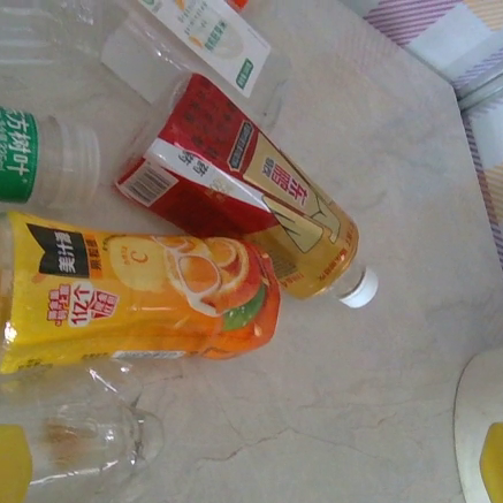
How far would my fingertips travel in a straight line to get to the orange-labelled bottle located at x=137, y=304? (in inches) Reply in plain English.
Right now, the orange-labelled bottle located at x=137, y=304 is 4 in from the gripper tips.
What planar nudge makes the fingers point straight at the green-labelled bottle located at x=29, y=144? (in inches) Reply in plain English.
You point straight at the green-labelled bottle located at x=29, y=144 after moving 4 in to the left and 2 in up.
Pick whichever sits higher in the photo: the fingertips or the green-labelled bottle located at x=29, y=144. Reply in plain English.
The green-labelled bottle located at x=29, y=144 is higher in the photo.
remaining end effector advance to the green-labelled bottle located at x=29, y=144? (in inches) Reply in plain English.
Depth-wise, along the approach, the green-labelled bottle located at x=29, y=144 lies in front of the fingers by 5 in.
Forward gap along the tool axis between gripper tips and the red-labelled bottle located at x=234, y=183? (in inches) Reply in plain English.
To be level with the red-labelled bottle located at x=234, y=183, the gripper must still advance 6 in.
